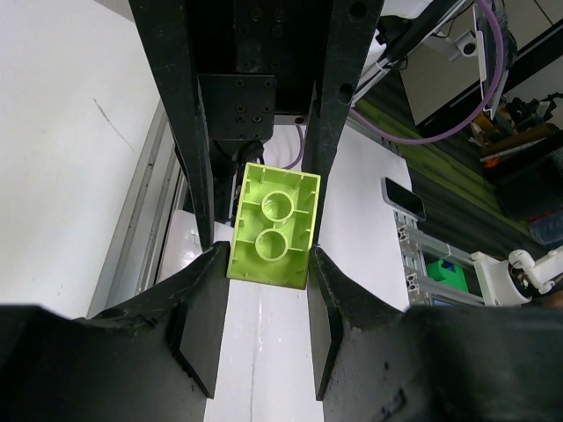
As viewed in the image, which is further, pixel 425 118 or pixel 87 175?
pixel 425 118

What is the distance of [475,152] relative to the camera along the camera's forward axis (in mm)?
4203

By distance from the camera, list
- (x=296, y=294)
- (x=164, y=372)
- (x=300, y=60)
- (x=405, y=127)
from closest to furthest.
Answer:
(x=164, y=372)
(x=300, y=60)
(x=296, y=294)
(x=405, y=127)

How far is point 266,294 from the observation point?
20.70 inches

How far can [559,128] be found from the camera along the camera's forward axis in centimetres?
377.2

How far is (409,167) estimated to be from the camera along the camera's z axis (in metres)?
2.981

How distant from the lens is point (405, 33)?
1.494 feet

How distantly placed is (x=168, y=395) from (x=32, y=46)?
23.59 inches

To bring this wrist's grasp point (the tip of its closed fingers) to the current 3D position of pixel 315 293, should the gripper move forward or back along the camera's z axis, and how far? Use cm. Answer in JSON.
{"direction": "back", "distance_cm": 3.9}

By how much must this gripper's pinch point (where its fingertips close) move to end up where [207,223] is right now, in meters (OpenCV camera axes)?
(-0.031, -0.012, 0.024)

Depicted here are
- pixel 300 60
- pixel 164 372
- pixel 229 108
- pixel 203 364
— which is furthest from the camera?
pixel 229 108

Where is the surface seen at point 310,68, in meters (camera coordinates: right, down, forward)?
(0.015, -0.074, 0.173)

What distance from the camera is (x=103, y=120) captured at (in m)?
0.499

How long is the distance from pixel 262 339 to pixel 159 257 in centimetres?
18.4

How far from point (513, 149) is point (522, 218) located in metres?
0.812

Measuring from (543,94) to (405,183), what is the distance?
13.549 feet

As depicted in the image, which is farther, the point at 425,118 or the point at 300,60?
the point at 425,118

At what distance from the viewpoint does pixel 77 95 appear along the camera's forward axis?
1.618 feet

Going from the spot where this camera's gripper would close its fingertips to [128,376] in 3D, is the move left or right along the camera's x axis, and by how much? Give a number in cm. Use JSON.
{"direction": "left", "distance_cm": 1.9}

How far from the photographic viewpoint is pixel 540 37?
8.629ft

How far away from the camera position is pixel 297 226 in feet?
0.474

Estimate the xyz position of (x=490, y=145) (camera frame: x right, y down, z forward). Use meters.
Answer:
(2.554, -0.841, 4.184)

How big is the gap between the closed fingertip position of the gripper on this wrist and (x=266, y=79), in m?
0.089

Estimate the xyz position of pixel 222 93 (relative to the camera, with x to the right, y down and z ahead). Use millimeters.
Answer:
(-32, -64, 184)

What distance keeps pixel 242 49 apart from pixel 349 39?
0.051m

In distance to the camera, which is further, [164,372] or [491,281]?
[491,281]

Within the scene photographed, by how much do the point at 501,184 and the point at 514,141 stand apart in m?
0.517
